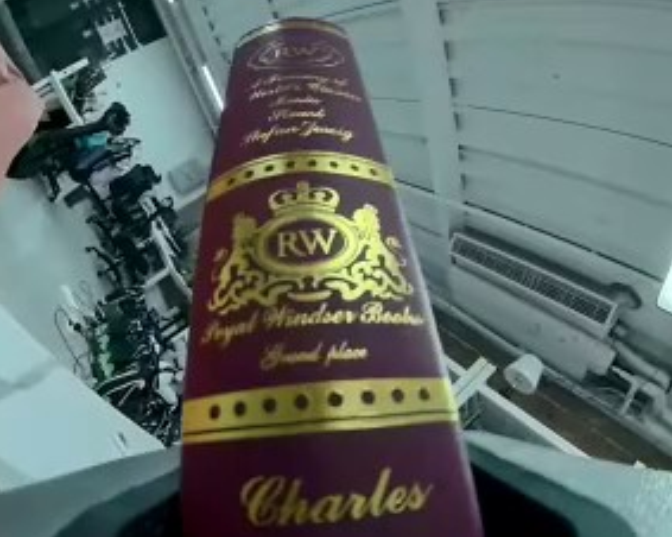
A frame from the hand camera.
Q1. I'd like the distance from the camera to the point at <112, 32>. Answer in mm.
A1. 4656 millimeters

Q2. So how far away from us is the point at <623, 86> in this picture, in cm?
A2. 140.6 centimeters

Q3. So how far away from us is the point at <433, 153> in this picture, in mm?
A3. 2547 millimeters

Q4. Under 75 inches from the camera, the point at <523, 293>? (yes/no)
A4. no

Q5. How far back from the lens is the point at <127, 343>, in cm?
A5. 234.9 centimeters

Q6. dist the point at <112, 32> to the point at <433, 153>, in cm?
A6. 574.2 centimeters

